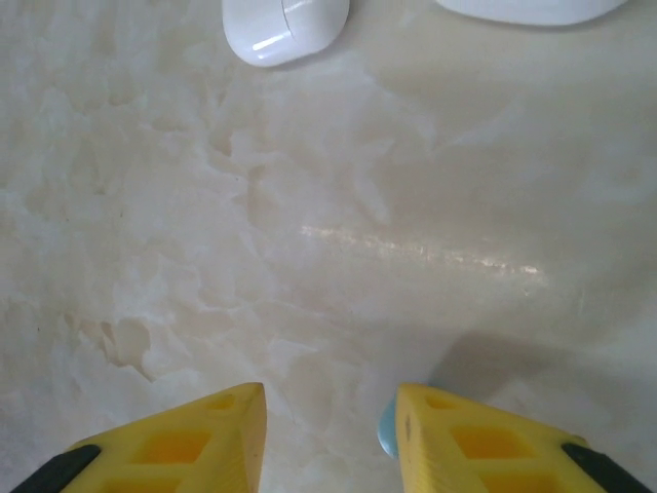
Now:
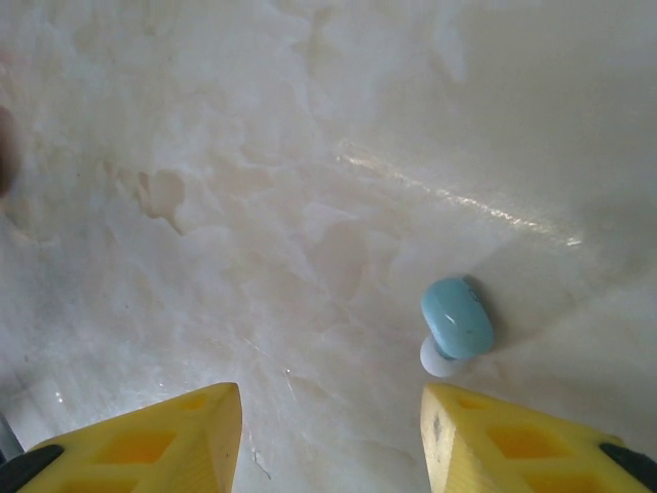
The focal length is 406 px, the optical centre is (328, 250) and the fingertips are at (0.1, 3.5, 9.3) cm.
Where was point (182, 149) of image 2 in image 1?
[142, 297]
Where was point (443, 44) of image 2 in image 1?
[364, 193]
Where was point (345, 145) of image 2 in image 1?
[295, 284]
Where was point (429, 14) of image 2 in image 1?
[347, 169]
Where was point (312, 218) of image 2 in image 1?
[276, 354]
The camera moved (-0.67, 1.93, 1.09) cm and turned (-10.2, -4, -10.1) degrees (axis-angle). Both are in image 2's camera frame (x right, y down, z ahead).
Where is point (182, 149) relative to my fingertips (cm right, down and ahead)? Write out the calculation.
Same point in image 1: (142, 297)
Lens distortion: small
Without the rotation = (142, 297) rotated by (10.2, 4, 10.1) degrees = (176, 195)
Parallax in y = 195 - 149 = 46 px
Pixels from centre = 195 - 250 = -55 px
Depth = (focal length * move down - pixels from centre * move ahead) / parallax = (406 * 1.93 - (-55) * 1.09) / 46 = (783.58 - (-59.95)) / 46 = 843.53 / 46 = 18.3 cm
Right of the camera = (x - centre x) * depth / focal length = (182 - 328) * 18.3 / 406 = -6.6 cm
Down from the camera = (y - centre y) * depth / focal length = (149 - 250) * 18.3 / 406 = -4.6 cm
Offset = (right, down, depth) - fingertips = (-6.6, -4.6, 18.3) - (0.1, 3.5, 9.3) = (-6.7, -8.1, 9.0) cm
Is that point where the fingertips would close? no
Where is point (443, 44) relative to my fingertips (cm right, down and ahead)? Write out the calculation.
Same point in image 1: (364, 193)
Lens distortion: small
Without the rotation = (364, 193) rotated by (10.2, 4, 10.1) degrees = (411, 126)
Parallax in y = 126 - 44 = 82 px
Pixels from centre = 126 - 250 = -124 px
Depth = (focal length * move down - pixels from centre * move ahead) / parallax = (406 * 1.93 - (-124) * 1.09) / 82 = (783.58 - (-135.16)) / 82 = 918.74 / 82 = 11.2 cm
Right of the camera = (x - centre x) * depth / focal length = (443 - 328) * 11.2 / 406 = 3.2 cm
Down from the camera = (y - centre y) * depth / focal length = (44 - 250) * 11.2 / 406 = -5.7 cm
Offset = (right, down, depth) - fingertips = (3.2, -5.7, 11.2) - (0.1, 3.5, 9.3) = (3.1, -9.2, 1.9) cm
Is that point where the fingertips would close? no
